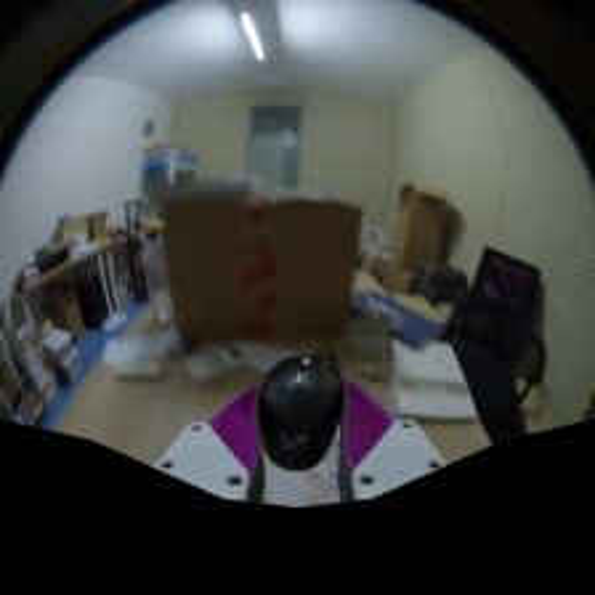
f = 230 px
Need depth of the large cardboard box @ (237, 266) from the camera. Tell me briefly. About 45.7 centimeters from the camera.
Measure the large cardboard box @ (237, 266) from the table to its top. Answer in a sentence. Its top is 32.8 centimeters up.
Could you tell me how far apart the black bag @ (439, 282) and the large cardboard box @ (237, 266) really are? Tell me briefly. Approximately 163.1 centimeters.
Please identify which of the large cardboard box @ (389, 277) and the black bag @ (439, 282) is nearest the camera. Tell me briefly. Looks like the black bag.
